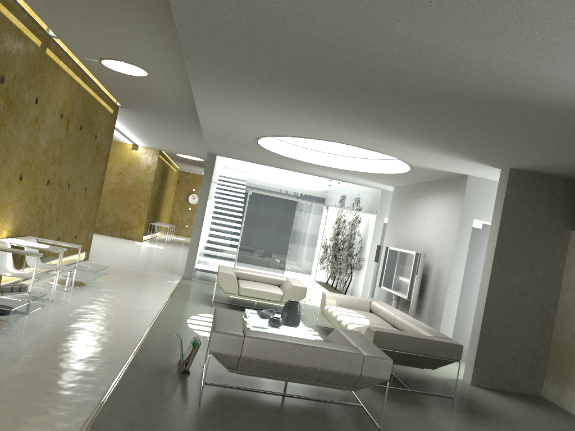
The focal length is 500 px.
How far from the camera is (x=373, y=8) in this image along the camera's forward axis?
8.71ft

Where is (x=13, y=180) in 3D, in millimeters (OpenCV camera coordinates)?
(-3383, -427, 6154)

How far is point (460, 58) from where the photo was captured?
10.1 feet

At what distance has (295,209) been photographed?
1082 cm

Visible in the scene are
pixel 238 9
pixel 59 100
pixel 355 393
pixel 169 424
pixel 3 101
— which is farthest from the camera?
pixel 59 100

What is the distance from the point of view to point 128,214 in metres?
17.3

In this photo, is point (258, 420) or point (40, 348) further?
point (40, 348)

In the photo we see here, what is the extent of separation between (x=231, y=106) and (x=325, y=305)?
3502mm

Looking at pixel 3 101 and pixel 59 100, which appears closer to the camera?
pixel 3 101

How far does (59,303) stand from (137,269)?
438 centimetres

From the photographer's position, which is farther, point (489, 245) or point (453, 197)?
point (453, 197)

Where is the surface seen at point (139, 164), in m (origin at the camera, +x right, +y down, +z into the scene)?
(-5.16, -1.77, 17.38)

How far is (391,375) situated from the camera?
19.1 feet

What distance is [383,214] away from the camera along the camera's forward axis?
11.1 metres

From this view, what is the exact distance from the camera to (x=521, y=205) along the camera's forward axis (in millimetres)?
6149

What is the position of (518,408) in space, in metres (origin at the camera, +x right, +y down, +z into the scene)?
(2.52, 2.11, 5.44)

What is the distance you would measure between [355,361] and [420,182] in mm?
5526

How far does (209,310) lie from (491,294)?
4.01 metres

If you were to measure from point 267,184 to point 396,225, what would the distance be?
2909mm

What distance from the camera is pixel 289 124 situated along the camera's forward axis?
6084 millimetres

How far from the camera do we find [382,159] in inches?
339

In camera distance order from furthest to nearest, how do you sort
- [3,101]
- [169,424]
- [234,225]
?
[234,225]
[3,101]
[169,424]

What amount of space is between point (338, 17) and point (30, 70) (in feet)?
15.4
